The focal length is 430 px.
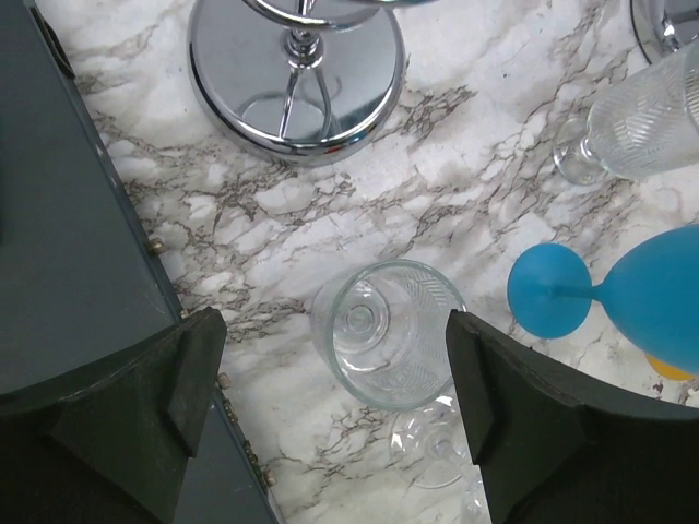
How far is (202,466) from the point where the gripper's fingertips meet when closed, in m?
0.151

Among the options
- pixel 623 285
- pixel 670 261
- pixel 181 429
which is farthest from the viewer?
pixel 623 285

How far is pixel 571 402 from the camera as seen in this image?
71mm

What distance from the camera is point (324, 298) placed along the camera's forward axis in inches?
11.59

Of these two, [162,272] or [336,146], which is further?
[336,146]

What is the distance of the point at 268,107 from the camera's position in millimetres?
276

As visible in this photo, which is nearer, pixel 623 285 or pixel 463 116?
pixel 623 285

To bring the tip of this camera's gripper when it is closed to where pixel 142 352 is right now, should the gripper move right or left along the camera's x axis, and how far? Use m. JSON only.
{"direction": "left", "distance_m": 0.044}

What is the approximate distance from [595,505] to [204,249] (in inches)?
10.34

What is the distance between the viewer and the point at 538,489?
0.078 m

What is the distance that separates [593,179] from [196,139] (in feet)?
0.997

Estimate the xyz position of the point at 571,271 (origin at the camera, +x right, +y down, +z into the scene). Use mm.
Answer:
(173, 3, 336)

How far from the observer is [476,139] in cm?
32.7

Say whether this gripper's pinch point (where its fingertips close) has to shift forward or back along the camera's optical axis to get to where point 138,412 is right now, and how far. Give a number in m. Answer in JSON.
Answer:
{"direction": "back", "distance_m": 0.059}

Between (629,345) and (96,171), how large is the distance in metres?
0.403

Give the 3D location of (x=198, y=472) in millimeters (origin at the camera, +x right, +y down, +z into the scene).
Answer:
(-87, 115, 238)

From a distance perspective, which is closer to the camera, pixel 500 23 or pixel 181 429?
pixel 181 429

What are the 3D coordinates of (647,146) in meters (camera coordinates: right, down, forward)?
(0.179, -0.073, 0.258)

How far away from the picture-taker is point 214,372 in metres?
0.141

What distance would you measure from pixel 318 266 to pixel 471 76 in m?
0.188

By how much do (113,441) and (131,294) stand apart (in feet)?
0.561

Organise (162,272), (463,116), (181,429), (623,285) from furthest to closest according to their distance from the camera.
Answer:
(463,116) → (162,272) → (623,285) → (181,429)

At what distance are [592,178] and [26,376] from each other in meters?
0.402

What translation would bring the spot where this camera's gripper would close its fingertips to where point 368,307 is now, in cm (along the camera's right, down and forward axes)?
(1.8, 0.9, 15.6)

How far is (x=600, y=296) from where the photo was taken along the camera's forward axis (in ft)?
0.821

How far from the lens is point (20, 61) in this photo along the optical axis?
226mm

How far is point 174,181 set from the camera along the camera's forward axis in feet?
0.923
